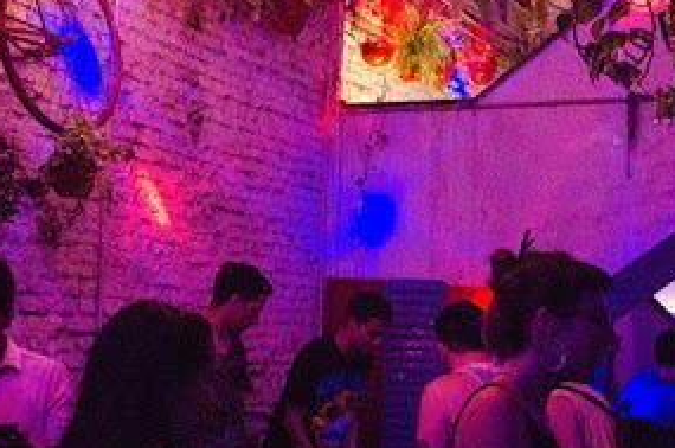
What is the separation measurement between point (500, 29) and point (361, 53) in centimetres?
315

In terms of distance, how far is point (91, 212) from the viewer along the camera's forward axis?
742cm

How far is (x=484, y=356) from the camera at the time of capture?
5765 mm

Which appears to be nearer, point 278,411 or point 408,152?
point 278,411

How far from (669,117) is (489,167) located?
7.38 ft

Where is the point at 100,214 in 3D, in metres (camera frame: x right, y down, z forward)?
(-1.34, -0.05, 7.48)

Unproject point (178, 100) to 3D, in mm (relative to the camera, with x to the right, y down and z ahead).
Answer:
(-990, -768, 8215)

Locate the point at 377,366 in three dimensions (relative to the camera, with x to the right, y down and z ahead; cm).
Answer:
(26, 92, 861)

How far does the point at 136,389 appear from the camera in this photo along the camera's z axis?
2.36 metres

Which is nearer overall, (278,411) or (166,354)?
(166,354)

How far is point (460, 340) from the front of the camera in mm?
5945

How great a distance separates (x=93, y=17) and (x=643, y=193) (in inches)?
143

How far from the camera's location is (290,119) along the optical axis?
9389 millimetres

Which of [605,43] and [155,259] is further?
[155,259]

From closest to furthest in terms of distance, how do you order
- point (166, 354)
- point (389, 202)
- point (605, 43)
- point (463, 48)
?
point (166, 354)
point (605, 43)
point (389, 202)
point (463, 48)

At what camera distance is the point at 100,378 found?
239 cm

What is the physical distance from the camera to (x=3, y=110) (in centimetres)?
685

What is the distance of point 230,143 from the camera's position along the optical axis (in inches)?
345

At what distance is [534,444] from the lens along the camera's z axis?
2.79 meters

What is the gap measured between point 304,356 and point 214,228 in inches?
84.1

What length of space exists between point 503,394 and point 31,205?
4712mm

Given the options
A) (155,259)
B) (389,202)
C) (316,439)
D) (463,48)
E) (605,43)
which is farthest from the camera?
(463,48)

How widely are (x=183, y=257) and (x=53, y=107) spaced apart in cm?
147
